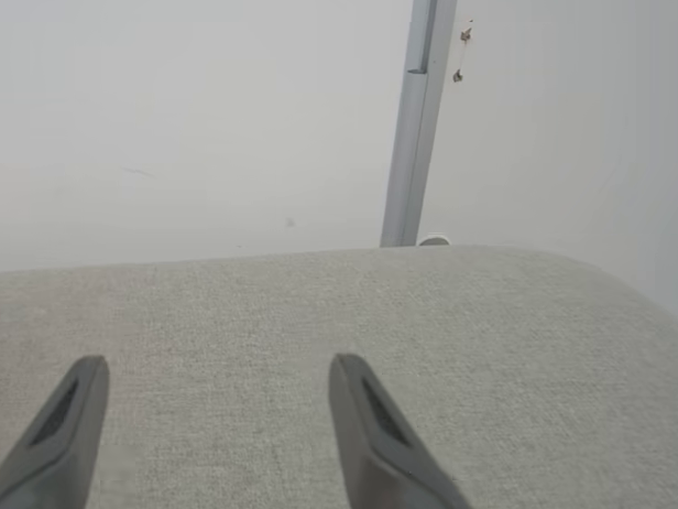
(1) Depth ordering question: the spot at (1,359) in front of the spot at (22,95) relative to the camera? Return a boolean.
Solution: true
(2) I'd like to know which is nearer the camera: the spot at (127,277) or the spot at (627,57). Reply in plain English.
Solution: Looking at the spot at (127,277) and the spot at (627,57), what sits nearer the lens is the spot at (127,277).
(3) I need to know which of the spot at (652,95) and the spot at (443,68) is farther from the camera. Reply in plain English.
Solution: Of the pair the spot at (652,95) and the spot at (443,68), the one farther out is the spot at (652,95).
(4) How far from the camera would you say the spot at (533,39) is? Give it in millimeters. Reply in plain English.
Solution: The depth of the spot at (533,39) is 629 millimeters.
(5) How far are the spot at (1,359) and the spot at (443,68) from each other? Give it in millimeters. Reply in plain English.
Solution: From the spot at (1,359) to the spot at (443,68) it is 510 millimeters.
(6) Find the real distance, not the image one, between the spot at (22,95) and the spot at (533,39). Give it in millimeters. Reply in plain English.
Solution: The real-world distance between the spot at (22,95) and the spot at (533,39) is approximately 514 millimeters.
